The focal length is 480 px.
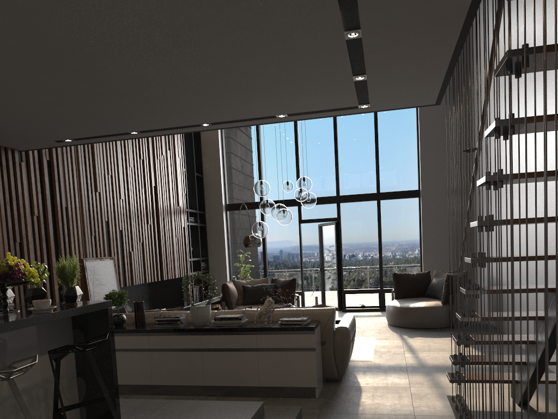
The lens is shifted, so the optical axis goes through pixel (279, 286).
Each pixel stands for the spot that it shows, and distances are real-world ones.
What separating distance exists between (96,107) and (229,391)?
284 cm

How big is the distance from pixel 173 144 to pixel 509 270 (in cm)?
617

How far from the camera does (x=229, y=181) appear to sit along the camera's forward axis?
1093 cm

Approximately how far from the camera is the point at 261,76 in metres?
3.30

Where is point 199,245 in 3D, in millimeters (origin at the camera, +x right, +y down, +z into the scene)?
(-1732, -905, 10420)

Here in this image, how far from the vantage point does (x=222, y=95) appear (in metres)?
3.68

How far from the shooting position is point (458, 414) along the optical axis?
3.97m

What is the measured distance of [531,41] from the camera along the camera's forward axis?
5434mm

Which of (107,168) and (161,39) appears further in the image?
(107,168)

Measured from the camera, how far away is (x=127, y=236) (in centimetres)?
721

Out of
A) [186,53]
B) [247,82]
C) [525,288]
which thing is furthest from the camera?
[247,82]

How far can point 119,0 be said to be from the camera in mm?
2235

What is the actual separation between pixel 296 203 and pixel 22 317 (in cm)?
838

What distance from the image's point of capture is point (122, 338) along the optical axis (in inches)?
196

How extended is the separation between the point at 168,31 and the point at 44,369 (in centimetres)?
219

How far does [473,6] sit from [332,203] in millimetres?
7900

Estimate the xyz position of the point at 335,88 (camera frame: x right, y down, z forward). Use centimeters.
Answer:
(43, -152, 364)

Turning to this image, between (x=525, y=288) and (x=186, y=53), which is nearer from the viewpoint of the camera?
(x=186, y=53)

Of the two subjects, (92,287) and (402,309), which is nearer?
(92,287)

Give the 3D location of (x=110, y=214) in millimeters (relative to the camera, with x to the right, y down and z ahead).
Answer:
(-2395, -1029, 6774)

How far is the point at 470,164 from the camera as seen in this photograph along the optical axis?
950 centimetres

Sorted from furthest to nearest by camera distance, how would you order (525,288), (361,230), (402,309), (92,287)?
(361,230), (402,309), (92,287), (525,288)

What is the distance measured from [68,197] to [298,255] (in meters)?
5.73
